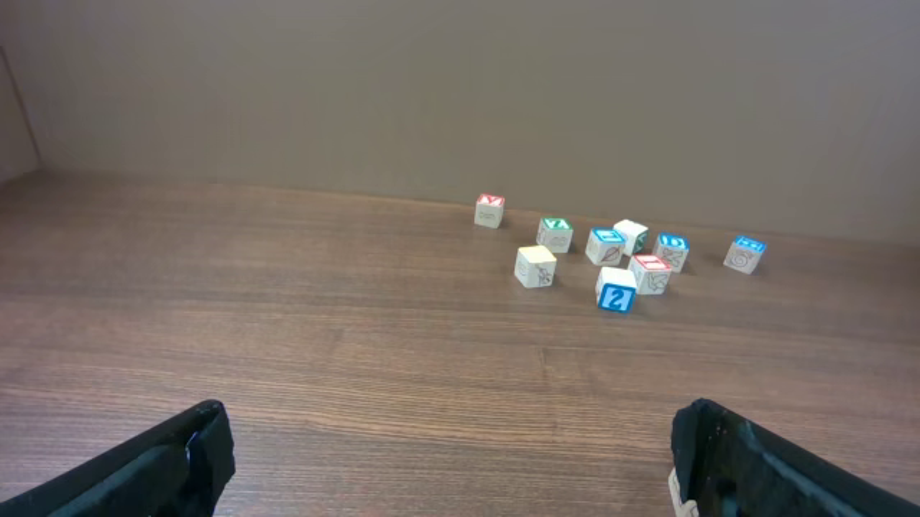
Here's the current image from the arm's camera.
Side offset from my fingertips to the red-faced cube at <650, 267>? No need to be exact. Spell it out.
Nineteen centimetres to the right
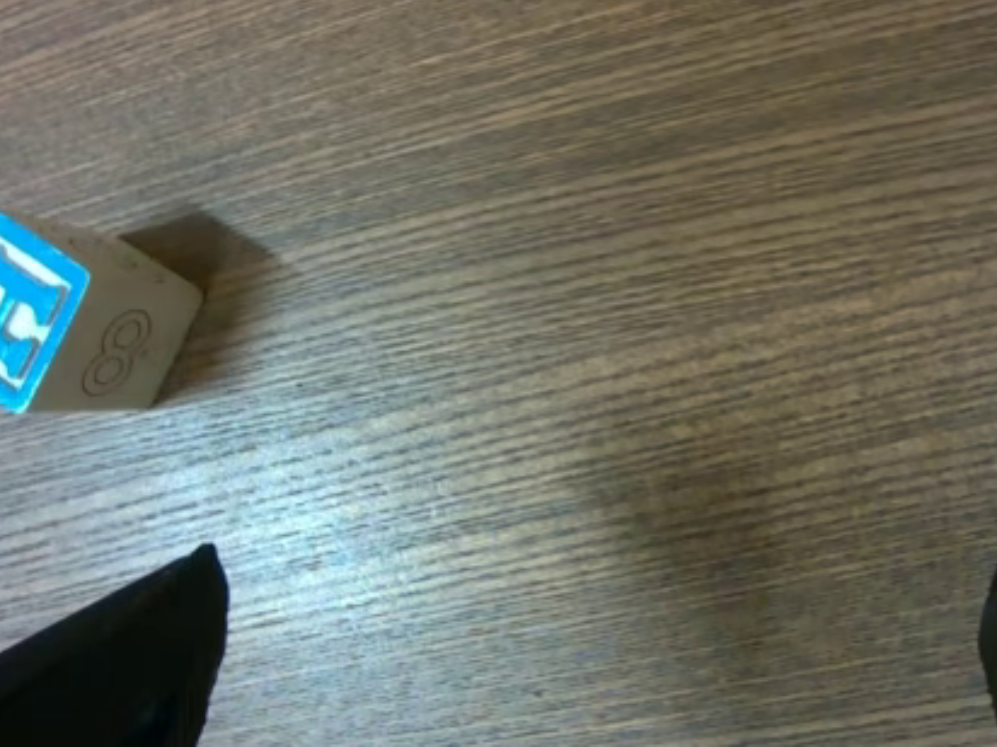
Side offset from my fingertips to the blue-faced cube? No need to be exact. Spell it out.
Ten centimetres to the left
